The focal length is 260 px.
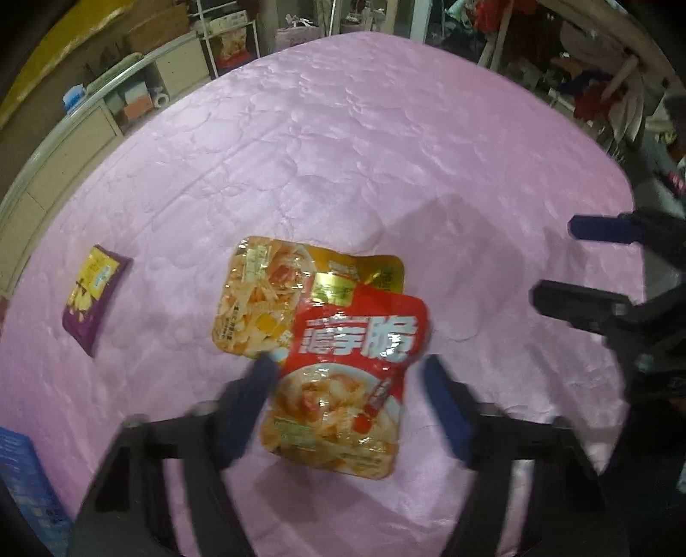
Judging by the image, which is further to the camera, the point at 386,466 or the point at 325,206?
the point at 325,206

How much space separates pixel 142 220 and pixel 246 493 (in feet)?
0.61

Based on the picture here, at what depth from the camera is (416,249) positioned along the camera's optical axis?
13.8cm

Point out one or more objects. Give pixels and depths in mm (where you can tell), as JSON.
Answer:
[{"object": "red packet", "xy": [343, 386], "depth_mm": 106}, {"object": "pink quilt", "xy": [365, 150], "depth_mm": 169}, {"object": "purple packet", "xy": [92, 296]}, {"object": "gold packet", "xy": [262, 296], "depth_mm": 124}, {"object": "blue box", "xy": [22, 480]}]

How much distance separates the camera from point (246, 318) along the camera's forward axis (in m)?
0.12

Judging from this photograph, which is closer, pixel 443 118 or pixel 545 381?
pixel 545 381

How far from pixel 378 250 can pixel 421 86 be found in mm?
231

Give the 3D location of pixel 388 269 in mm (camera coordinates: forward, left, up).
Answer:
(126, -20, 8)

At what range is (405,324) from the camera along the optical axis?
0.12 meters

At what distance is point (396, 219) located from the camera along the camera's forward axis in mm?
146

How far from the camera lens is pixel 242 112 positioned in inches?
7.63

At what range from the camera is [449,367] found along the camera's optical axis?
114 mm

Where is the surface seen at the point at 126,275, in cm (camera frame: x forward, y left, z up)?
(12.9, 14.6, 0.8)

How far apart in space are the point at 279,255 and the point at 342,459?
0.10 metres

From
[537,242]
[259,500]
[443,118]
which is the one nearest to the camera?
[259,500]

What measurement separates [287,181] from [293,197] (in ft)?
0.05

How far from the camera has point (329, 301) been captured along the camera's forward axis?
120 mm

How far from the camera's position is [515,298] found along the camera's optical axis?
129mm
